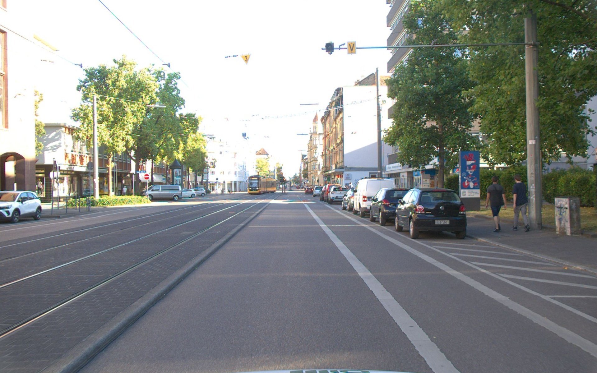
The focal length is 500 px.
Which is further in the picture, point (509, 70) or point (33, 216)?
point (33, 216)

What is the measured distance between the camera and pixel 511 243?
1338 cm

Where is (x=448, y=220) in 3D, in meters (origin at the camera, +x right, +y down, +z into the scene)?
(4.24, 1.02, 14.62)

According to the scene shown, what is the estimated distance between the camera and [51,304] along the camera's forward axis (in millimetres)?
6868

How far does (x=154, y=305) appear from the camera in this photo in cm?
662

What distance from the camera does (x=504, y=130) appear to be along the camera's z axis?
855 inches

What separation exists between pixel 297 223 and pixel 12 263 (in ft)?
39.3

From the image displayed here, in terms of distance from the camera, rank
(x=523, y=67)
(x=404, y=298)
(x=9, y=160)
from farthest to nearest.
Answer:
(x=9, y=160), (x=523, y=67), (x=404, y=298)

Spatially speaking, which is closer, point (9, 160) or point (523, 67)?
point (523, 67)

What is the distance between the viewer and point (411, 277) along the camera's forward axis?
886 cm

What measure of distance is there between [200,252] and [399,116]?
2261cm

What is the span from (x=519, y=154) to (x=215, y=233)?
13892 mm

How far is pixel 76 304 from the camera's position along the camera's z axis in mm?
6885

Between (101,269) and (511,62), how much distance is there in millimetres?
14752

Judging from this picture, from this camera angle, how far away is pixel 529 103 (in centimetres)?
1631

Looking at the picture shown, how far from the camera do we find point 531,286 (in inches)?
320

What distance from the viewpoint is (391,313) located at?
6.42 m

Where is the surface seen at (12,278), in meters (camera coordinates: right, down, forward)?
(-5.18, 1.62, 8.94)

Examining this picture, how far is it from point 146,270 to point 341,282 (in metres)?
3.71

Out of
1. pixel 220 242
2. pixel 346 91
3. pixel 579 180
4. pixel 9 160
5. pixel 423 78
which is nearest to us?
pixel 220 242

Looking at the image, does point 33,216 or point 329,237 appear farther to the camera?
point 33,216

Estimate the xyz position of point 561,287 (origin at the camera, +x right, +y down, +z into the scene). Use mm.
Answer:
(4070, 1570, 7918)

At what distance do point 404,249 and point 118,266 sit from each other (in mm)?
6831
